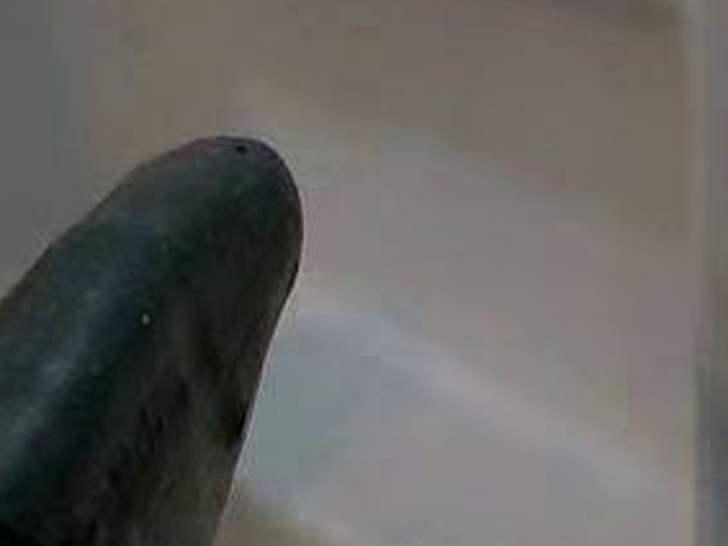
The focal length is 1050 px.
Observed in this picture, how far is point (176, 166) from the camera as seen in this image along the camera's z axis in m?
0.091

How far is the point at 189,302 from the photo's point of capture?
0.077 metres

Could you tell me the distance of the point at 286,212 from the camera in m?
0.099

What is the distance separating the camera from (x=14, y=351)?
0.068m

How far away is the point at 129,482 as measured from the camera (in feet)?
0.230

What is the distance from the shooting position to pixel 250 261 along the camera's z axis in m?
0.089

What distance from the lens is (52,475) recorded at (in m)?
0.064

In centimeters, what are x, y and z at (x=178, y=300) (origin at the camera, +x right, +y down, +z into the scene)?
(-1.2, 0.2, 7.6)

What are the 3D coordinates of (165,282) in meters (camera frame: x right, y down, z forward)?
(-0.013, 0.000, 0.075)

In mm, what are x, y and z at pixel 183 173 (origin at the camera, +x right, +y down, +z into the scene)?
(-14, -8, 89)

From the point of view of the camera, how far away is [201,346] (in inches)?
3.12

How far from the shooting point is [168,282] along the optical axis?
0.076 metres
